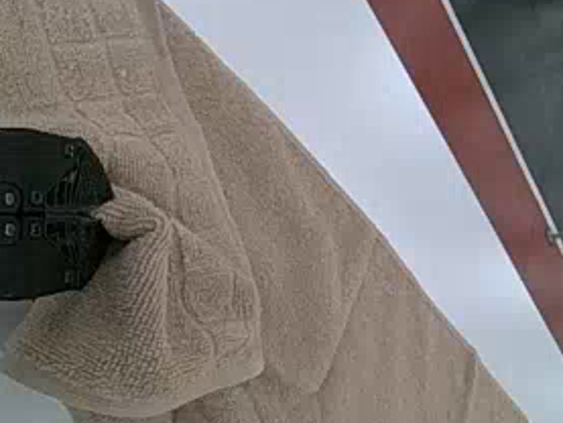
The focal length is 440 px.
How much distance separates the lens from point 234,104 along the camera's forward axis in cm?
29.6

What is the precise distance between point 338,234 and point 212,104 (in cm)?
14.2

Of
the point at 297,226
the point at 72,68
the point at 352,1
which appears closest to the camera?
the point at 72,68

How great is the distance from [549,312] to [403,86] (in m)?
3.128

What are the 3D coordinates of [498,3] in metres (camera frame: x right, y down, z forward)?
(1.633, -1.570, 3.376)

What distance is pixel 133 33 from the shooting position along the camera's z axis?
245 millimetres

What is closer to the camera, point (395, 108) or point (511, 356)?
point (395, 108)

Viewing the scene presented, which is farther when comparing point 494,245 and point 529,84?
point 529,84

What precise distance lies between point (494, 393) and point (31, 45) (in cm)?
52.6

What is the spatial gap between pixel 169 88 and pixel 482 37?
128.83 inches

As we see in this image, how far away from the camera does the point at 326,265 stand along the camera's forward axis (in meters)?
0.332

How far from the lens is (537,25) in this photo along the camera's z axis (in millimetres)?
3983

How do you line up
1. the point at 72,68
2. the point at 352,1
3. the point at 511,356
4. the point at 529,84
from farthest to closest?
the point at 529,84 → the point at 511,356 → the point at 352,1 → the point at 72,68

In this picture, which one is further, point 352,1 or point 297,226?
point 352,1

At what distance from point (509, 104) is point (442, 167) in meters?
3.056

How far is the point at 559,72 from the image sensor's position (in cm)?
422.8

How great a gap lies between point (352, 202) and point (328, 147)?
0.050 m

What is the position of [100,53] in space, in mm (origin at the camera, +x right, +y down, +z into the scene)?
(-97, -85, 232)

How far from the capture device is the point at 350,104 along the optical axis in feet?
1.300

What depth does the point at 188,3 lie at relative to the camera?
291 millimetres

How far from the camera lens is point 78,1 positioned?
229mm

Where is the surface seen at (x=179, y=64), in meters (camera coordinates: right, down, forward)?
(-0.064, -0.093, 0.275)

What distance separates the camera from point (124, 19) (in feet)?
0.800
